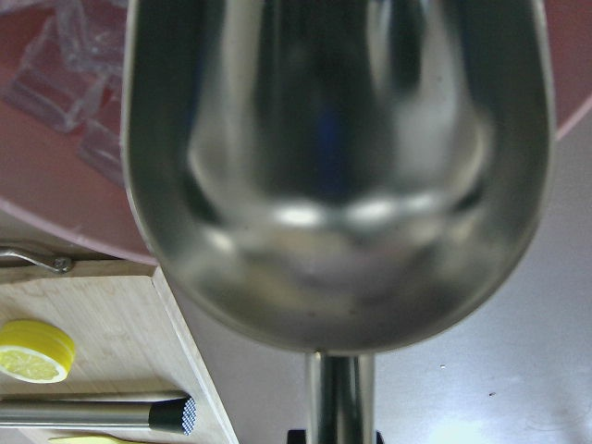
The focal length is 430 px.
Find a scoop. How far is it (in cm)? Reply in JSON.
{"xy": [338, 159], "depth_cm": 9.0}
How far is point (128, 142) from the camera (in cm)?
9.4
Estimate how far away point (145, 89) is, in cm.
9.3
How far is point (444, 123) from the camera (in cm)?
9.1
